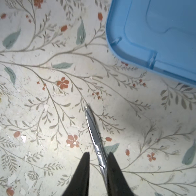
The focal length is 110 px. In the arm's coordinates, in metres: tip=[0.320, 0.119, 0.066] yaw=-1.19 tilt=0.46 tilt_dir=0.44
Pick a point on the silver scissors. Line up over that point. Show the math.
Silver scissors: at (94, 134)
Going straight down, the gripper lands at: (98, 134)
Error right in the image ≈ -0.006 m
Error up in the image ≈ 0.001 m
Image right, in the arm's axes = (cos(yaw), sin(yaw)) = (cos(-1.19), sin(-1.19)) = (0.372, -0.928)
Image up, in the arm's axes = (-sin(yaw), cos(yaw)) = (0.928, 0.372)
Move = error right * image right + error up * image up = -0.006 * (0.372, -0.928) + 0.001 * (0.928, 0.372) = (-0.001, 0.006) m
Target = tip + move = (0.320, 0.119) + (-0.001, 0.006) = (0.319, 0.125) m
Length of the move = sqrt((-0.001)^2 + 0.006^2) = 0.006 m
Already lined up (within 0.02 m)? 0.006 < 0.02, so yes
